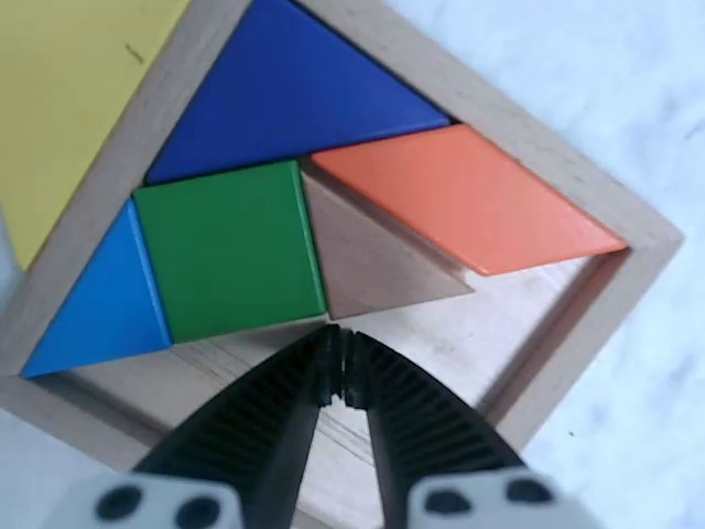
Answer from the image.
What's the distance from my viewpoint to point (512,423), in inches? -> 4.9
Depth of point (476,256) from the viewer, in inches? -> 4.5
Depth of point (443,104) from the viewer, in inches? -> 4.3
I want to know how far point (284,226) is from the camera. (in inches) -> 4.3
As seen in the photo, which lies farther from the camera: point (480,279) or point (164,459)? -> point (480,279)
i need the depth for point (463,423)
(in inches) -> 3.5
Point (164,459) and point (443,104): distance, in inches? -> 3.5
